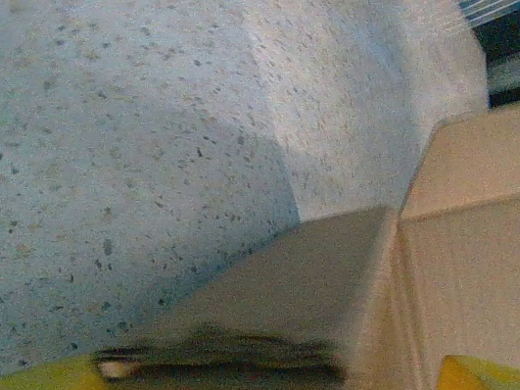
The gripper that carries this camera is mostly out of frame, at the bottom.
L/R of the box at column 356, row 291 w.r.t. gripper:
right
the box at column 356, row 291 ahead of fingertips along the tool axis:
15 mm
